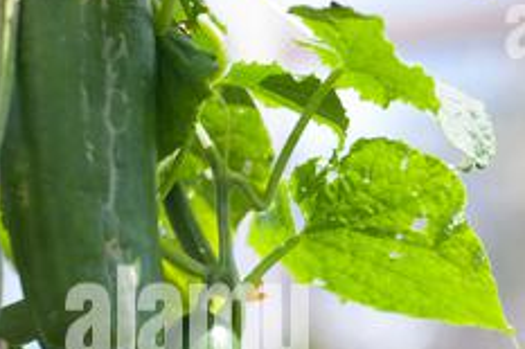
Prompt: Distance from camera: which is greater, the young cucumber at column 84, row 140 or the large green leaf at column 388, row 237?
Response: the large green leaf

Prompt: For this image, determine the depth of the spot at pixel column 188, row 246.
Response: 107.3 centimetres

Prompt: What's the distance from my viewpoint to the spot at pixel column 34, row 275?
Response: 97.4 centimetres

